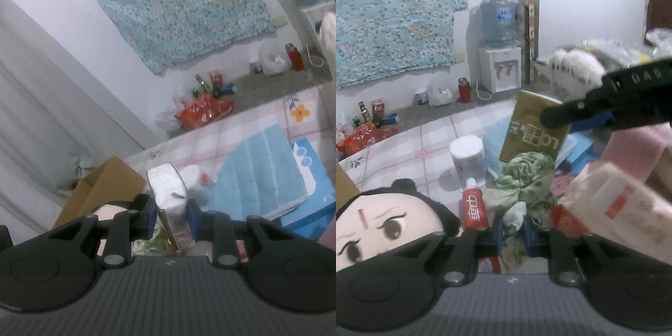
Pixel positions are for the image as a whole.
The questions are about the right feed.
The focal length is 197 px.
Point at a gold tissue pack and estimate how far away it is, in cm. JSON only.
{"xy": [534, 132], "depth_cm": 16.7}
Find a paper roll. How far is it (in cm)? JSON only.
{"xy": [467, 155], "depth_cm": 26.4}
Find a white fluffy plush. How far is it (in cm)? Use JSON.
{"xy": [576, 66], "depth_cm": 33.6}
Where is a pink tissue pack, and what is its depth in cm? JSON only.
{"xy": [628, 205], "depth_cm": 19.5}
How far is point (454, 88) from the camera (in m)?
1.39
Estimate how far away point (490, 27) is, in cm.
114.3
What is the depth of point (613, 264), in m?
0.06
